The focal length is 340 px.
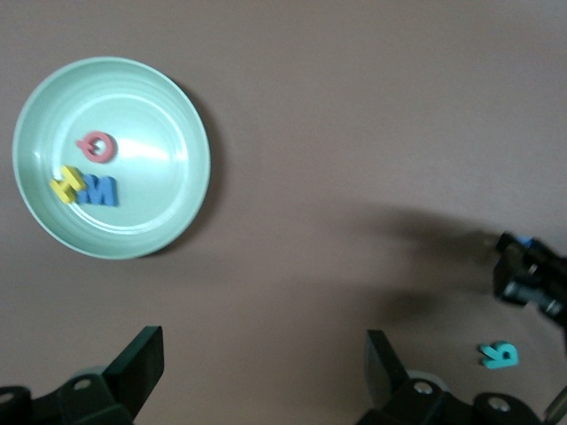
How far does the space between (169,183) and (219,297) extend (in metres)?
0.133

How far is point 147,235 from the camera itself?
0.359 meters

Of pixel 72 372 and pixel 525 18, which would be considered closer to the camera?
pixel 525 18

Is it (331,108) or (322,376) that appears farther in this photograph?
(322,376)

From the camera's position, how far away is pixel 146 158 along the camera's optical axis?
0.360 metres

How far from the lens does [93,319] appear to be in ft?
1.251

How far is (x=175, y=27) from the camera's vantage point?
35.3 cm

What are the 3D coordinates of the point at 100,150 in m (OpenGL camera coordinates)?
(-0.196, 0.069, -0.359)

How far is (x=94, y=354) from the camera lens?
1.262 ft

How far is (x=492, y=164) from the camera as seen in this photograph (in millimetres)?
358

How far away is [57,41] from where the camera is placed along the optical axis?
0.357 meters

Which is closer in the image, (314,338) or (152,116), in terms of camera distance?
(152,116)

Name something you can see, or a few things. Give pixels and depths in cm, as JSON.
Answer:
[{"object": "blue letter", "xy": [97, 190], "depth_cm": 35.7}, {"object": "teal letter", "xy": [500, 355], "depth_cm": 36.8}]

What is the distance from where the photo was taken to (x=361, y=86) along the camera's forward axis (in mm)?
354

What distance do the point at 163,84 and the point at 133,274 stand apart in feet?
0.666

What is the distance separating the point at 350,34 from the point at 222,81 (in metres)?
0.140

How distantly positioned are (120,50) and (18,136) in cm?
13.4

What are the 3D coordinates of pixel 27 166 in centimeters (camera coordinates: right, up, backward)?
(-26.5, 5.1, -34.8)
